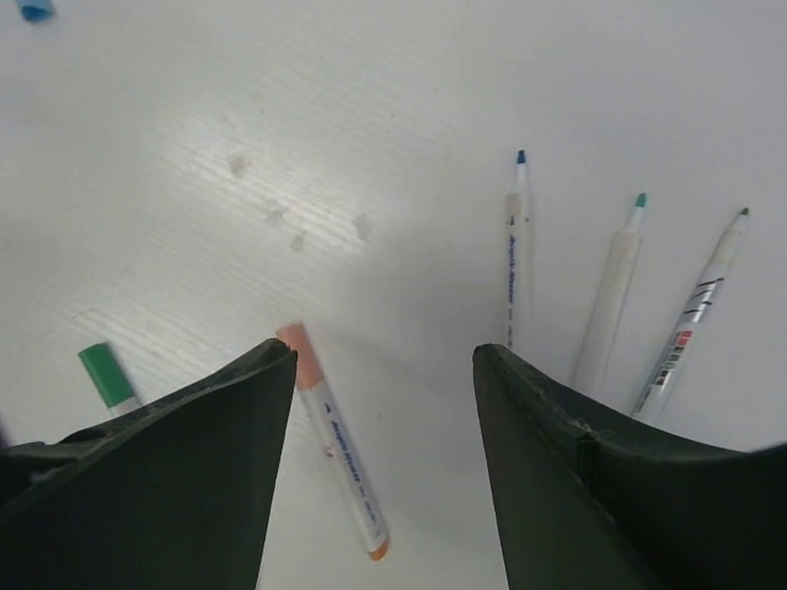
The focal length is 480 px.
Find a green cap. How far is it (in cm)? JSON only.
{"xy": [96, 357], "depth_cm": 22.8}
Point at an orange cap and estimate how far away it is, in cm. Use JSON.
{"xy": [293, 334], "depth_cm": 23.3}
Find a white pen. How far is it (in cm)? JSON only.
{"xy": [652, 402], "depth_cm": 23.4}
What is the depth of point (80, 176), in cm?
22.7
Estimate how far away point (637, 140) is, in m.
0.233
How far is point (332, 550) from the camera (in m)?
0.242
